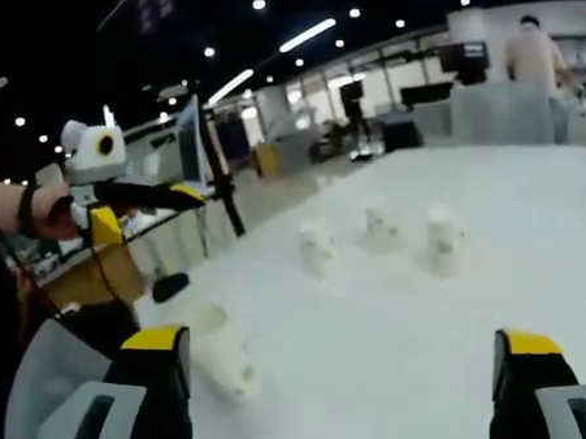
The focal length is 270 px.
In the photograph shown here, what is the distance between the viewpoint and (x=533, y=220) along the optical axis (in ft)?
1.133

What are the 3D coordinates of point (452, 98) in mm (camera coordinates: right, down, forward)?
(653, -516, 934)

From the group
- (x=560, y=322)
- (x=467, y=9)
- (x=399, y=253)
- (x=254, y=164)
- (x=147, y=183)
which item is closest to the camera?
(x=560, y=322)

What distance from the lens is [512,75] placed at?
1.512 meters

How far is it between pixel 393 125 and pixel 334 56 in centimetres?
243.2

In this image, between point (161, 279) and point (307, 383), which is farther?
point (161, 279)

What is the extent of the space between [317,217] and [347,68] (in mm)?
5770

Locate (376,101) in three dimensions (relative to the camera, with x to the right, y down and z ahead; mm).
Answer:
(1743, -2570, 5414)

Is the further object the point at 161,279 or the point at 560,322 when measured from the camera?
the point at 161,279

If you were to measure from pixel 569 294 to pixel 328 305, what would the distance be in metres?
0.322

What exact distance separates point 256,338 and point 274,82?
6.188 m

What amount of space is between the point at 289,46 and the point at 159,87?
265.4cm

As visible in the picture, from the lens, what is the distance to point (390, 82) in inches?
202.62

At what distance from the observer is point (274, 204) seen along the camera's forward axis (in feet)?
13.502

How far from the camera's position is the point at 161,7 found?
51.2cm

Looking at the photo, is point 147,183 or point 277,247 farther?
point 277,247

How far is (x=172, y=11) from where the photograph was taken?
51.2cm

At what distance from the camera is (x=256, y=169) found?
19.062 ft

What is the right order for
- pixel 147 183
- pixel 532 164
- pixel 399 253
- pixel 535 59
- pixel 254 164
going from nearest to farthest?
pixel 147 183 → pixel 399 253 → pixel 532 164 → pixel 535 59 → pixel 254 164

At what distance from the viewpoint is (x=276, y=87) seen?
5.684 meters

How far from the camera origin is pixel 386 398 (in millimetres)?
204

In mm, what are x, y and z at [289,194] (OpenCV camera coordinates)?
(-64, -404, 4415)

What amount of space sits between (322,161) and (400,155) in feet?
15.673
